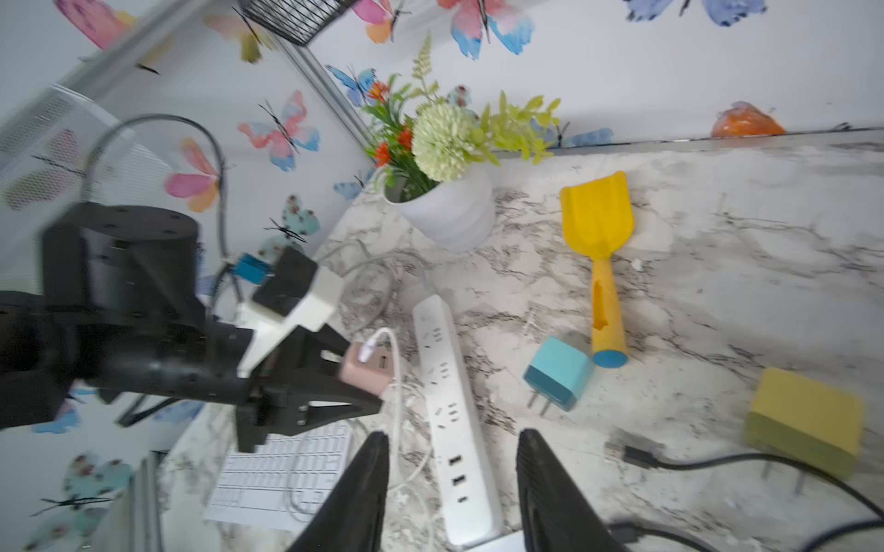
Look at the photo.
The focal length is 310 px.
Input: To slide the yellow-green block at <808, 421> away from the centre of the photo, which side of it should you push on, left or right?
1) left
2) right
Output: 1) left
Input: Suppose the yellow-green block at <808, 421> gets carried past the teal charger block at <556, 372> to its far side. Would it go left or right across the image?
1) left
2) right
Output: 1) left
Input: Would the yellow-green block at <808, 421> need a longer hook than the teal charger block at <556, 372> to pull it in to the camera?
1) yes
2) no
Output: 2) no
